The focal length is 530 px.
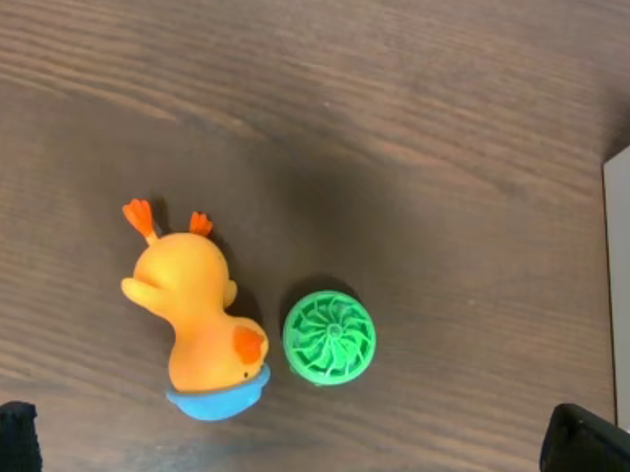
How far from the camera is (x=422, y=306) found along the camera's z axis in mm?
334

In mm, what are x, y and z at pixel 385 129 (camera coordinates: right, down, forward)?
(48, -74, 375)

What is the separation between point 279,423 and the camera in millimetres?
296

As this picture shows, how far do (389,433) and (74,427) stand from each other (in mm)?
176

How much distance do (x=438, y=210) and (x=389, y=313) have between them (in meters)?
0.080

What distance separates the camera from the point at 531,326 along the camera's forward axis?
1.117 ft

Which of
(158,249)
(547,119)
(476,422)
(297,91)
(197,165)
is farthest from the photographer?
(547,119)

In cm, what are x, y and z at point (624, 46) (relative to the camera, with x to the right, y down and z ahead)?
(24.7, -15.2, 43.8)

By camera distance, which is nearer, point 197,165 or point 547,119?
point 197,165

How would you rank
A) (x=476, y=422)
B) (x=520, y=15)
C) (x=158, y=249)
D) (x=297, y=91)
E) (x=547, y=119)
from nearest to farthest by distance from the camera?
(x=158, y=249) → (x=476, y=422) → (x=297, y=91) → (x=547, y=119) → (x=520, y=15)

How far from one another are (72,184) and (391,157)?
0.211m

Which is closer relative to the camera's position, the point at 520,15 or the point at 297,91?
the point at 297,91

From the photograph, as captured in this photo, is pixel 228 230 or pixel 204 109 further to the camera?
pixel 204 109

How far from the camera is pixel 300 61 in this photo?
384mm

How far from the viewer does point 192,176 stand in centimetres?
34.0

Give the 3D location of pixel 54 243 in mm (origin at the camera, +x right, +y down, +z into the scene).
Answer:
(-158, 4, 310)

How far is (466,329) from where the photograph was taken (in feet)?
1.092

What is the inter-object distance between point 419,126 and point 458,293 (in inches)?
4.82

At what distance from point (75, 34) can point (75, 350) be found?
0.222m

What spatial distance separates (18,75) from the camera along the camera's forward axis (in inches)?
13.60

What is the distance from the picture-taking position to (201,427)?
0.288 metres

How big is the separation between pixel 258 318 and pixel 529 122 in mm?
246

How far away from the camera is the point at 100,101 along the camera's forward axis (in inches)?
13.71
